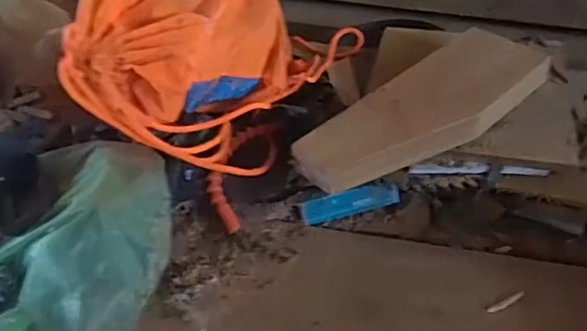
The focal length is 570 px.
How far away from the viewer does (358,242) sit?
0.614 m

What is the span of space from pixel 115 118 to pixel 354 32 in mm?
382

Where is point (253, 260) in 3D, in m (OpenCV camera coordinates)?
(-0.039, 0.099, 0.602)

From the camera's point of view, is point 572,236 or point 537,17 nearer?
point 572,236

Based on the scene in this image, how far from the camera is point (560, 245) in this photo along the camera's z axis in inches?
23.92

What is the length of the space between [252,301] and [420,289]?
0.540 ft

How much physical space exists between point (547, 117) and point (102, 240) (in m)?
0.488

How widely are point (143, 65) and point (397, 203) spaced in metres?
0.308

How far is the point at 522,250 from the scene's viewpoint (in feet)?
2.006

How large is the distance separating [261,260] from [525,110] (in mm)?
347

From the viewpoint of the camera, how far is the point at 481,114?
23.40 inches

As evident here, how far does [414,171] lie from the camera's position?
61.6 centimetres

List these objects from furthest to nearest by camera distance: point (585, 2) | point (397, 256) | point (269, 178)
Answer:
1. point (585, 2)
2. point (269, 178)
3. point (397, 256)

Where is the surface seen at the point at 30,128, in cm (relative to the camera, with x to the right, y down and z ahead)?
(-30.1, -4.3, 70.1)

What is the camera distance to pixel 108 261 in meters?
0.521

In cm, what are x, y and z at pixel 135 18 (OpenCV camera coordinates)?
(-15.3, -14.4, 58.1)

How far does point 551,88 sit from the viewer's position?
0.664 m

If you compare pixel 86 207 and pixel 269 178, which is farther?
pixel 269 178

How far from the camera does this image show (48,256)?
531 mm

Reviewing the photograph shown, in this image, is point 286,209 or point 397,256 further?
point 286,209

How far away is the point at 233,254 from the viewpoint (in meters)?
0.612

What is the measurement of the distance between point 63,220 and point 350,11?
0.765 metres

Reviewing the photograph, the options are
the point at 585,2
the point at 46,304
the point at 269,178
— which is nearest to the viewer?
the point at 46,304
